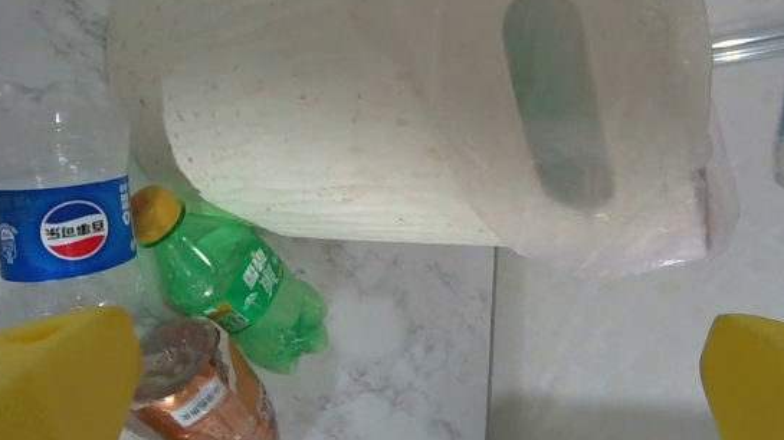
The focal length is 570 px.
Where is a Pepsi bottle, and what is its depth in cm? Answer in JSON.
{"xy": [64, 210], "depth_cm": 24.4}
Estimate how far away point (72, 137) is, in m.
0.250
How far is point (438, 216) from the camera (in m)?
0.268
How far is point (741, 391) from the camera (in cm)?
8.5
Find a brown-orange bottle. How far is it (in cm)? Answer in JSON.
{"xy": [215, 404], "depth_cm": 29.6}
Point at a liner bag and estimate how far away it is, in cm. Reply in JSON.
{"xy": [632, 138], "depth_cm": 18.5}
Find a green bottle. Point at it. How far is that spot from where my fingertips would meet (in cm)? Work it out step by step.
Where the fingertips would meet: at (419, 340), depth ~ 9.5 cm
Green bottle: at (229, 275), depth ~ 32.5 cm
Forward = object depth - fingertip depth = 32.5 - 9.5 = 23.0 cm
Right of the fingertips ~ -10.8 cm
Down from the fingertips ~ 3.4 cm
Total distance = sqrt(forward**2 + right**2 + down**2) = sqrt(23.0**2 + (-10.8)**2 + 3.4**2) = 25.6 cm
